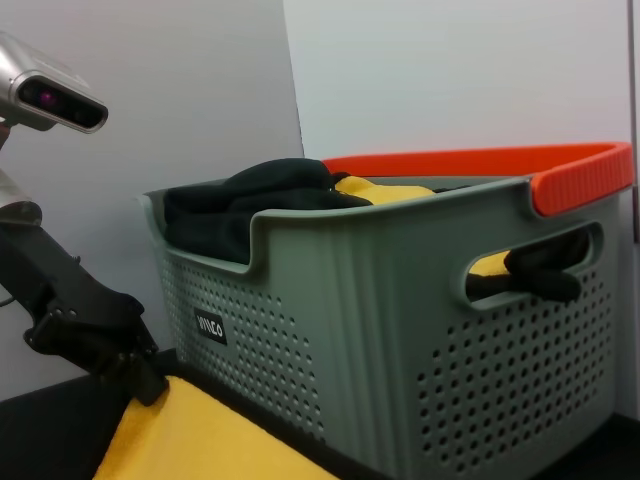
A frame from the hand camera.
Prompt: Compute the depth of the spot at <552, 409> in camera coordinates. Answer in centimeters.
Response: About 40.1 cm

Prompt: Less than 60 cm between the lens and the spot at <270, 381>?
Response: Yep

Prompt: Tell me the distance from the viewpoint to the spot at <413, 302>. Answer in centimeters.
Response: About 32.2 cm

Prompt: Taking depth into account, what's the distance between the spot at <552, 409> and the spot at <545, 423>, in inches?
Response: About 0.4 in

